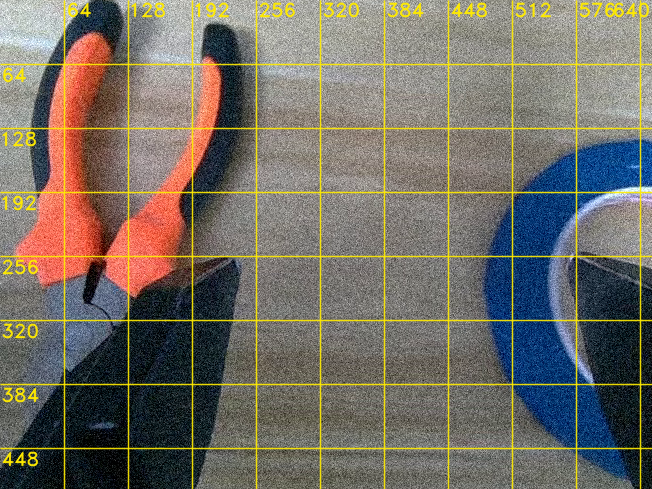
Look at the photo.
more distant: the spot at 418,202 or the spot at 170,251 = spot at 418,202
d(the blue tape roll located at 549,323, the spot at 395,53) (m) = 0.11
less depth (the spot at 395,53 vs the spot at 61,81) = spot at 61,81
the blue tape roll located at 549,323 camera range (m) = 0.16
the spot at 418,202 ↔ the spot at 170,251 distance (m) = 0.08
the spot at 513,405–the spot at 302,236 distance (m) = 0.08
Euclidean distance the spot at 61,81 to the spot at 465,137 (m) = 0.13
